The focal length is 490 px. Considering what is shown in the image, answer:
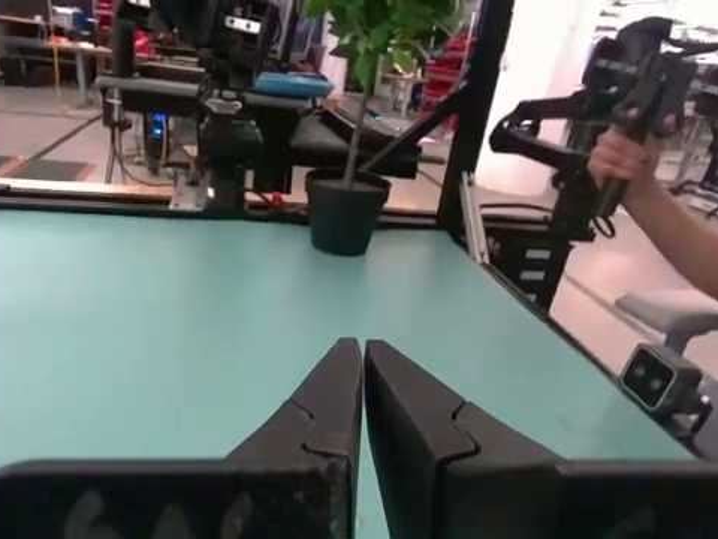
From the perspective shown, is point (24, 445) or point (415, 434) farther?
point (24, 445)

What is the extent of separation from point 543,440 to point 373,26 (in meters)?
0.481

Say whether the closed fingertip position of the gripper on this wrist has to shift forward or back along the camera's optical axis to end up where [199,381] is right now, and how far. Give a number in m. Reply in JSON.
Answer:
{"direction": "forward", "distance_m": 0.281}

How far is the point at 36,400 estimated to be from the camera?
1.112 ft

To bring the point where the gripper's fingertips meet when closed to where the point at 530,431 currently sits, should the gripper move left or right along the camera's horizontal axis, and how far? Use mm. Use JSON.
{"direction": "right", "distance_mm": 137}

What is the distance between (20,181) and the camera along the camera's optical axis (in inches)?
28.36

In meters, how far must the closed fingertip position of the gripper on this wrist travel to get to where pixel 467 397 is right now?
0.350

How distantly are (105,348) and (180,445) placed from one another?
140 mm

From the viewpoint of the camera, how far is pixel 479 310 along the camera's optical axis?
0.591 meters

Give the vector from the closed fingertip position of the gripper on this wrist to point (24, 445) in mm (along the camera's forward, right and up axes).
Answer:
(192, -224, -97)

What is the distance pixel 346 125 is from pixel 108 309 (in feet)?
2.752

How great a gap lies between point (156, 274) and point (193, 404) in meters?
0.232

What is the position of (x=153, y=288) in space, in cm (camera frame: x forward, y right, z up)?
(51.8, -22.8, -2.1)

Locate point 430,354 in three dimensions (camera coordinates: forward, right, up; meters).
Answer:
(0.487, 0.069, -0.084)

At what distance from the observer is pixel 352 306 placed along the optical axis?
21.63 inches

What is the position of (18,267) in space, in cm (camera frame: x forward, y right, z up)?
(51.2, -38.3, 0.3)

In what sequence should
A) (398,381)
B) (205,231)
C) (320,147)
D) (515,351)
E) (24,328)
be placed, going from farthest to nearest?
1. (320,147)
2. (205,231)
3. (515,351)
4. (24,328)
5. (398,381)

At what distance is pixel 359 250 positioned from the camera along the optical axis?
0.684 m

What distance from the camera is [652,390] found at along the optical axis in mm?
460

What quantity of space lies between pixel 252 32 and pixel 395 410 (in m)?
0.524

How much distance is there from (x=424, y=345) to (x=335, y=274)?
6.58 inches

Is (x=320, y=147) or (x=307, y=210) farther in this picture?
(x=320, y=147)

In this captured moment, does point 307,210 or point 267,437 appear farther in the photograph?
point 307,210

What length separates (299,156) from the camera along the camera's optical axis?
1074mm

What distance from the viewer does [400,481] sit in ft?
0.255

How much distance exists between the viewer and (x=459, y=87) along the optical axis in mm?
720

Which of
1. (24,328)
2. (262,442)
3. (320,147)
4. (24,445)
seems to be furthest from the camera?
(320,147)
